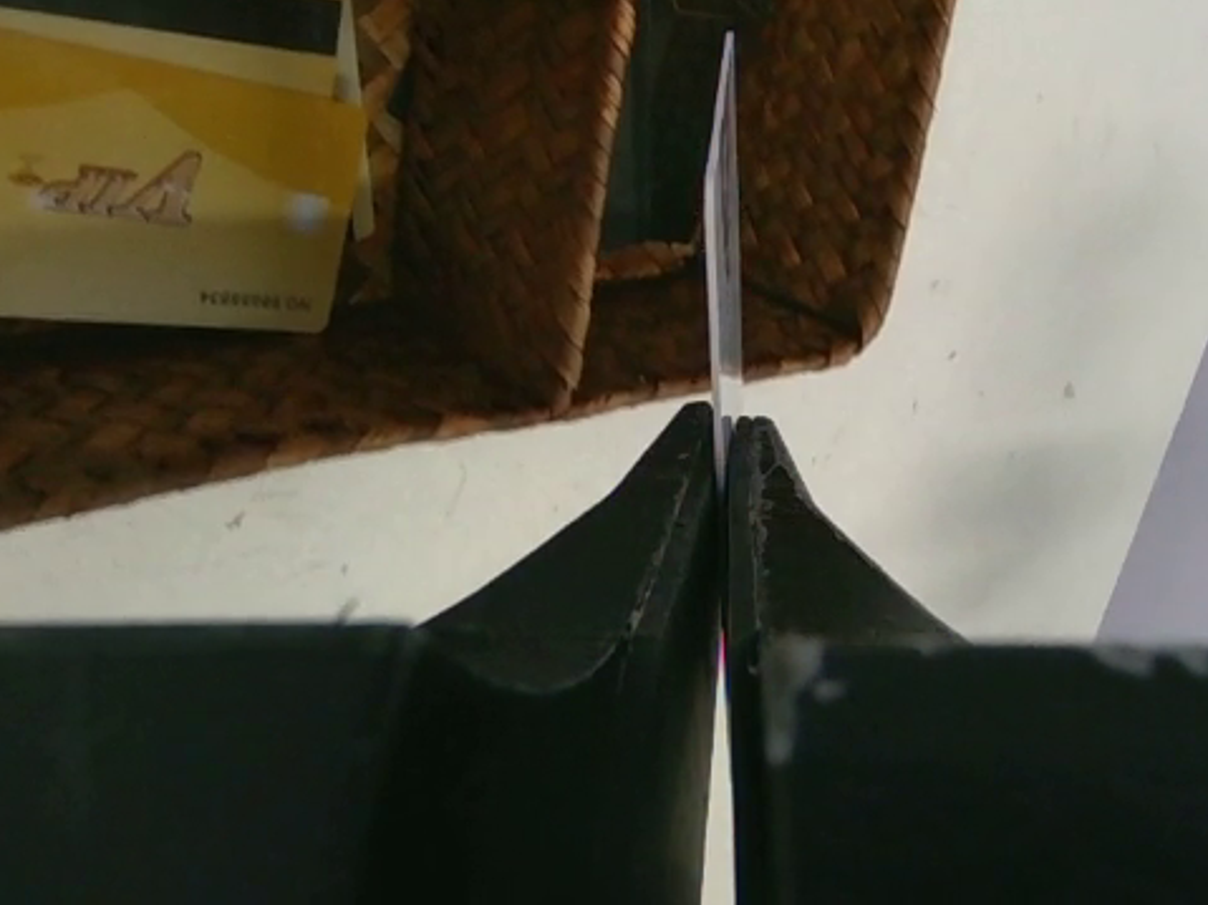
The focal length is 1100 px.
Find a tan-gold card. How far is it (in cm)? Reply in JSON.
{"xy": [122, 187], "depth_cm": 21.8}
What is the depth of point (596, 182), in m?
0.223
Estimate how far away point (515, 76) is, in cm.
24.0
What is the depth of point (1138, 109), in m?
0.548
